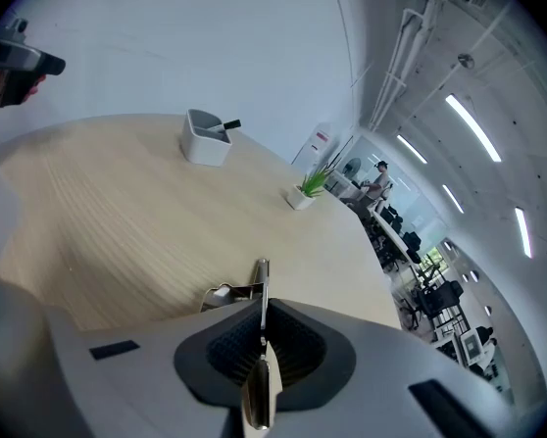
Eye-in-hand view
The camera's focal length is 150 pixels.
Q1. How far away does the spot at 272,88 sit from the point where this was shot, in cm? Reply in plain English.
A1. The camera depth at the spot at 272,88 is 94 centimeters.

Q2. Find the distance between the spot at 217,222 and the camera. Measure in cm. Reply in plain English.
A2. The distance between the camera and the spot at 217,222 comes out to 20 centimeters.

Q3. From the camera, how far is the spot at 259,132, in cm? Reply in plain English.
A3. The distance between the camera and the spot at 259,132 comes out to 124 centimeters.

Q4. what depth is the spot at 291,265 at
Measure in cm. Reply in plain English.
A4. The camera sees the spot at 291,265 at a depth of 22 centimeters.

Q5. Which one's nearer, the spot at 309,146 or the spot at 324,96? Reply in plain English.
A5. Of the spot at 309,146 and the spot at 324,96, the camera is closer to the spot at 324,96.

